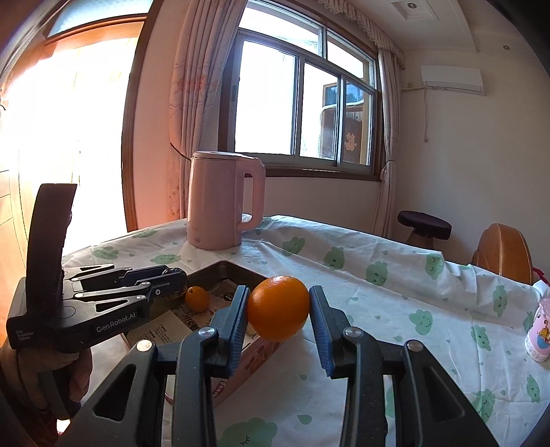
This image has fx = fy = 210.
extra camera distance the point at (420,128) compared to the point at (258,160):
1370 mm
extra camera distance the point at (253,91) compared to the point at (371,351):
1098 mm
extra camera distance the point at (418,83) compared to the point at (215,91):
708 mm
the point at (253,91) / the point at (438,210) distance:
2187 mm
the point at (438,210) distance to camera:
1854 mm
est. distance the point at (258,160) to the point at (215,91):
792 mm
